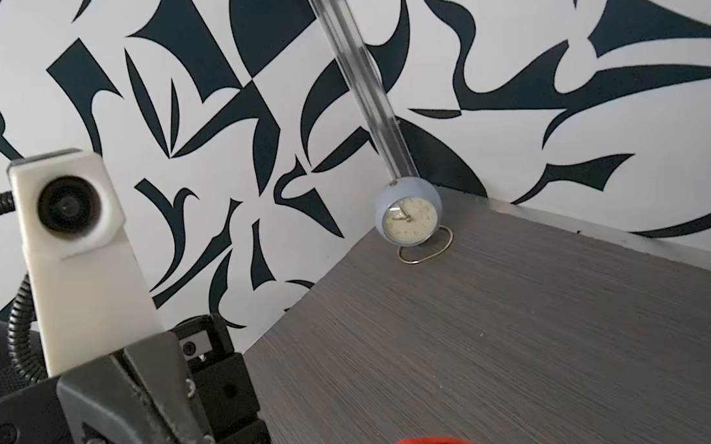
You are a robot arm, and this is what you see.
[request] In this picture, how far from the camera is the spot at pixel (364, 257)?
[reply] 71.7 cm
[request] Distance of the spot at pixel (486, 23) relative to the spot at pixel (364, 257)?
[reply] 32.4 cm
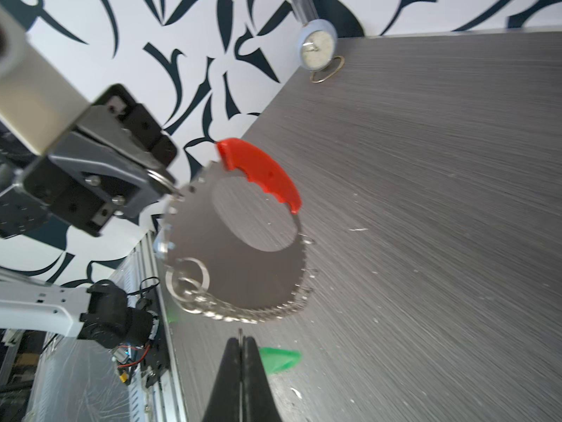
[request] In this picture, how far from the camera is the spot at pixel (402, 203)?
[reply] 34.5 cm
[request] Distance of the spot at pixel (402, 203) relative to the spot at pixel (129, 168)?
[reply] 33.1 cm
